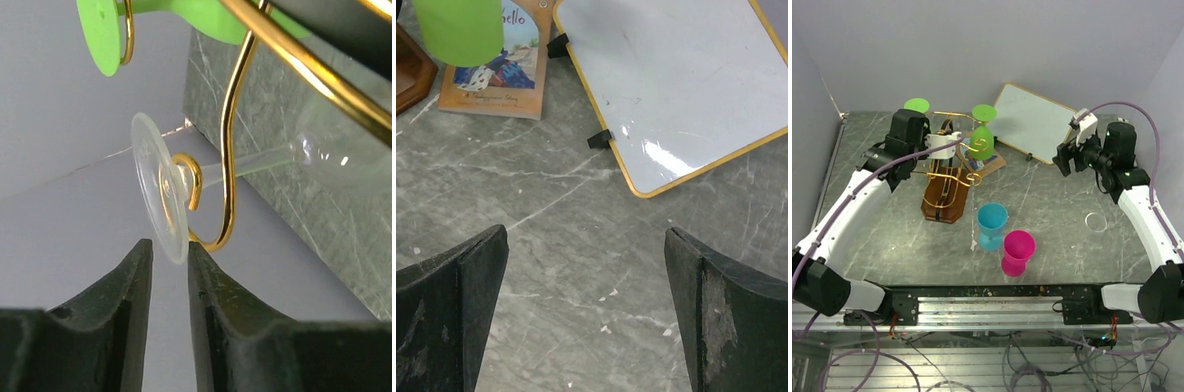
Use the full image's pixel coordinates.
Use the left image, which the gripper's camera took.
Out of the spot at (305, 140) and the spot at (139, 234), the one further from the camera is the spot at (139, 234).
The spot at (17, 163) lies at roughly 21 in from the camera.
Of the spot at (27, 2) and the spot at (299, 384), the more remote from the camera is the spot at (27, 2).
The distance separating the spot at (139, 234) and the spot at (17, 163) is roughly 9 in.
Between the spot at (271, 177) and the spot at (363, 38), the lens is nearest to the spot at (363, 38).
